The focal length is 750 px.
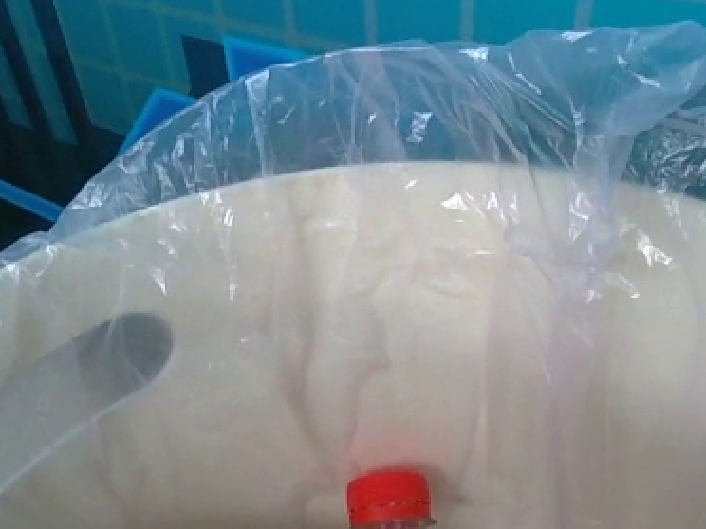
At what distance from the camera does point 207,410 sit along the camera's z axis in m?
0.222

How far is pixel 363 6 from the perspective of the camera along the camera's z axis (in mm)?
261

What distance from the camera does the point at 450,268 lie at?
0.663 ft

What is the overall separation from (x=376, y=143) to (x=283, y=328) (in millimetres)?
59

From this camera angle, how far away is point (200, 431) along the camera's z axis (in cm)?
22.5

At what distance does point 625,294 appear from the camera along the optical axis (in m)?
0.185

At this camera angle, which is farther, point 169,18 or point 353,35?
point 169,18

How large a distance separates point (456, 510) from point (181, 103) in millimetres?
220

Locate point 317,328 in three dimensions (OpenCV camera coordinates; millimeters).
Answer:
(-10, 19, 216)

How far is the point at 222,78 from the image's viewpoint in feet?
1.062

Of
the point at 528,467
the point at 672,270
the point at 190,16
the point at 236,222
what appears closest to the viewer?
the point at 672,270

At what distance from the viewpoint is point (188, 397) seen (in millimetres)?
217

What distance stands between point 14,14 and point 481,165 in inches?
12.30

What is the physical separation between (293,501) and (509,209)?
130mm

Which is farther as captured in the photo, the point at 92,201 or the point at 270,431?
the point at 270,431

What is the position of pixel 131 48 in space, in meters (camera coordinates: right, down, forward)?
(-0.102, -0.099, 0.352)

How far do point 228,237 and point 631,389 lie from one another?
4.51 inches

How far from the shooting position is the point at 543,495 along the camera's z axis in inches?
9.10

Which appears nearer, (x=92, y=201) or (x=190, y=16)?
(x=92, y=201)

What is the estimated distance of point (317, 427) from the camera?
0.238 metres

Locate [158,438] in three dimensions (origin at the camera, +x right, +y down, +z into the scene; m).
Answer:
(-0.058, 0.052, 0.218)

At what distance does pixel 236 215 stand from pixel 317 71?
0.042 meters

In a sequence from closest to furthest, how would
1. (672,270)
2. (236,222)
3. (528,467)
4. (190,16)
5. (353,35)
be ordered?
(672,270) → (236,222) → (528,467) → (353,35) → (190,16)
